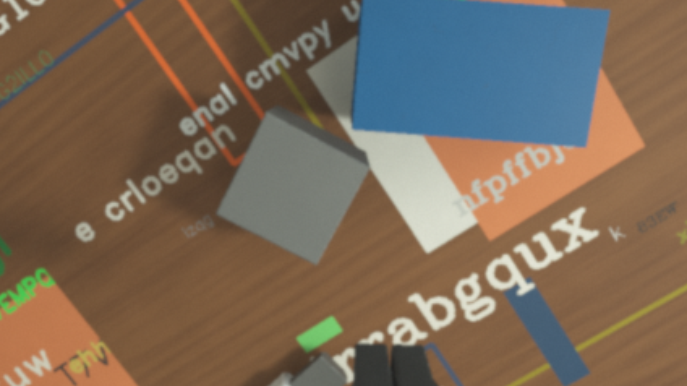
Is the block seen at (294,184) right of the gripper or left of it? Left, that's it.
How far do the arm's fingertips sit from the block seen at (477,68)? 9.3 centimetres in a straight line.
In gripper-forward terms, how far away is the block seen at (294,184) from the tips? Roughly 5.8 centimetres.
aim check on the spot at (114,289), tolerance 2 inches No.
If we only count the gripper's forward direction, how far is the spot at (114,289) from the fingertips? That'd be 9.4 centimetres.
